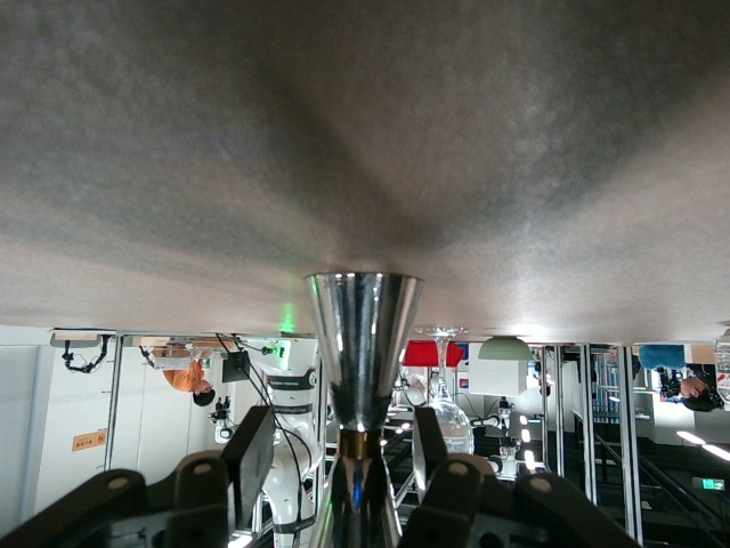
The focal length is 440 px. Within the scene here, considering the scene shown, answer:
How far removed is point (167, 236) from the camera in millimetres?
92

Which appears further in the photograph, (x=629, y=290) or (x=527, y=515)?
(x=629, y=290)

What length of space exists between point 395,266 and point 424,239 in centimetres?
3.1

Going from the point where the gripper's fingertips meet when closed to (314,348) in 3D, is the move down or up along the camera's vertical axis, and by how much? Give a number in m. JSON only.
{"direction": "down", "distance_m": 0.131}

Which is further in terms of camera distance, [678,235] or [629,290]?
[629,290]

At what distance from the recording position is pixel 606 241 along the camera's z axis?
0.089m

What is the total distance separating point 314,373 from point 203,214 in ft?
3.899

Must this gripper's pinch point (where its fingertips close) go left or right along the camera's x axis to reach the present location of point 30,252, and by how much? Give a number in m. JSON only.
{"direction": "left", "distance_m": 0.076}

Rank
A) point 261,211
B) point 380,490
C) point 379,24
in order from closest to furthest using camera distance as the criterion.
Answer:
point 379,24 → point 261,211 → point 380,490

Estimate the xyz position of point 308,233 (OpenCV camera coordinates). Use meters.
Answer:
(-0.012, -0.009, 0.087)

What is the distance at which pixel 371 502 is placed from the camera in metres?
0.134

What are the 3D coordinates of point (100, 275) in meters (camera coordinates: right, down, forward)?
(-0.091, -0.001, 0.150)

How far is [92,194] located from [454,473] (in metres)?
0.101

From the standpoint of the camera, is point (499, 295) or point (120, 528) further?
point (499, 295)

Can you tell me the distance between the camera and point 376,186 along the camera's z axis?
6.1 cm

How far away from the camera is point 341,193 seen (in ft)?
0.209

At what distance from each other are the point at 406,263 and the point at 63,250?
0.086 metres

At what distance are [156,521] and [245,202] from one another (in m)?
0.084

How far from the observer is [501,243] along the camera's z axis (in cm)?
9.3

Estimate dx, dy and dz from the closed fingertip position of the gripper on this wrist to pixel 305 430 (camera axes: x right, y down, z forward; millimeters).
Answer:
(-160, 345, 1019)

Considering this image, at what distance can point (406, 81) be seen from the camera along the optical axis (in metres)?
0.036

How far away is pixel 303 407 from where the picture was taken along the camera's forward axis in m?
1.181

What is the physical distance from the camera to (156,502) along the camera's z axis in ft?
0.354

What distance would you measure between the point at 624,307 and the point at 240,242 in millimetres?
211

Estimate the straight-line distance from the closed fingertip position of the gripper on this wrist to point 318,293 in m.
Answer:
0.063

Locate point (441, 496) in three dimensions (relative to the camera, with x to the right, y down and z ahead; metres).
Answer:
(0.017, 0.050, 0.102)

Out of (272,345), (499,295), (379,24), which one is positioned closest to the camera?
(379,24)
